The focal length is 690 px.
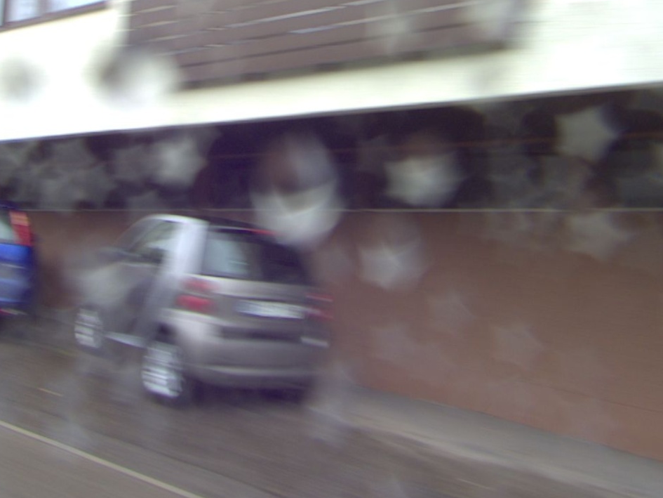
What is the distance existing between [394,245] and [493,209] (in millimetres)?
1070

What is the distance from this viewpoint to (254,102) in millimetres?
6471

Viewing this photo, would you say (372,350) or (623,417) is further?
(372,350)

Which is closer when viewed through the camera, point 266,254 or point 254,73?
point 266,254

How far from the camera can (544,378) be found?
6.97m

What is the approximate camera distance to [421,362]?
745 centimetres

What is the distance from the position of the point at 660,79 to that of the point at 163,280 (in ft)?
13.1

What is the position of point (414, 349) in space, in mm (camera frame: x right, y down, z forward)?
(827, 1005, 7496)

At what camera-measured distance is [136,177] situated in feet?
31.4

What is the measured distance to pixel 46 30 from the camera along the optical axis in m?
7.80

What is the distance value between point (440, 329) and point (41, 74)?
532cm

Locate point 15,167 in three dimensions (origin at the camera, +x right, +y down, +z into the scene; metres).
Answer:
(-5.06, -1.25, 10.45)

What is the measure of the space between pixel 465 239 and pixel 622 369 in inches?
69.9

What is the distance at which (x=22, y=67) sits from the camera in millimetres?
7939

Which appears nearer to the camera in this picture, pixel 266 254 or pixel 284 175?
pixel 266 254

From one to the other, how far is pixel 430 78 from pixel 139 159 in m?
4.93

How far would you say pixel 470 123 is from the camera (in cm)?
741

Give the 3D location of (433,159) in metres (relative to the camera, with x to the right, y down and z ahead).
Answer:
(1.05, -0.93, 7.66)

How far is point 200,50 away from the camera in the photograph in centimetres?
659

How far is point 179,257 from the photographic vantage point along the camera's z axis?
5.84 metres

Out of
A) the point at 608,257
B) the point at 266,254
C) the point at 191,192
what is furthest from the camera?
the point at 191,192

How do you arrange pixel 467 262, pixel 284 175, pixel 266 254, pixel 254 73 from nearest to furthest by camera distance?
pixel 266 254 → pixel 254 73 → pixel 467 262 → pixel 284 175

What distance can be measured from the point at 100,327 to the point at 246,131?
245cm
